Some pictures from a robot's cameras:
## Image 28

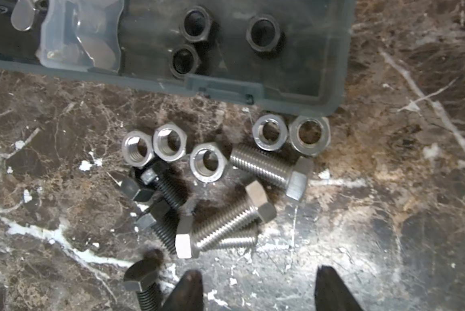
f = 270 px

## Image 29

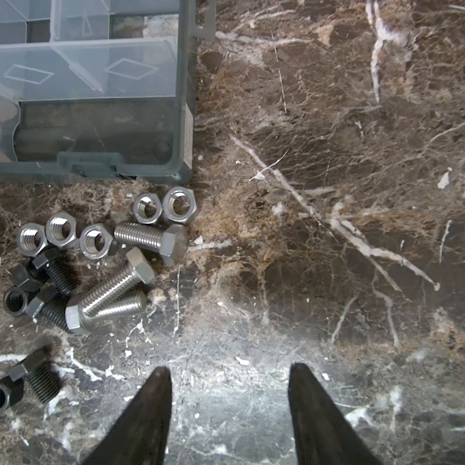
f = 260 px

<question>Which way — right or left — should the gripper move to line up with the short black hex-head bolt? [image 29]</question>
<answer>left</answer>
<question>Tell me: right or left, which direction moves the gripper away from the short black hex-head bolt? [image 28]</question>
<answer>right</answer>
